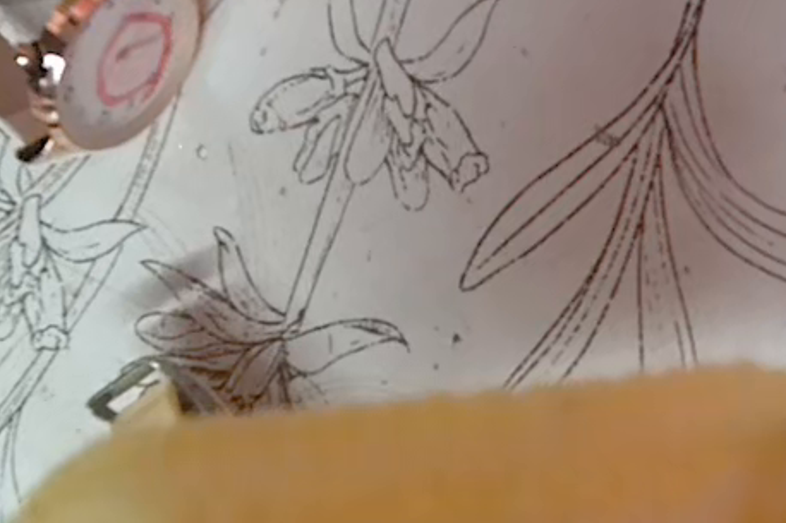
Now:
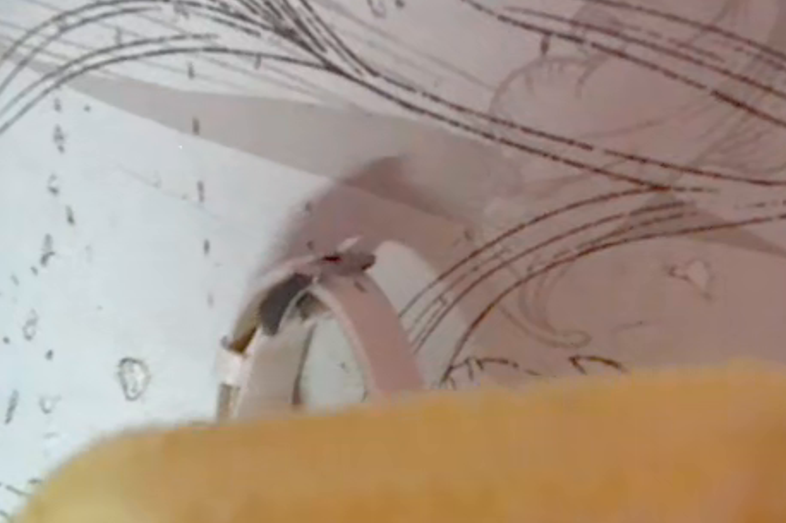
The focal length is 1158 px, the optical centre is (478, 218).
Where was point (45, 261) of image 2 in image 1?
out of view
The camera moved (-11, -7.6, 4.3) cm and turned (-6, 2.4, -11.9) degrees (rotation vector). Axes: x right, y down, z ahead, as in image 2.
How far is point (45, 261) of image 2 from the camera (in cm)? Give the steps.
Same point in image 1: out of view, so can't triangulate
Estimated depth ≈ 17.8 cm
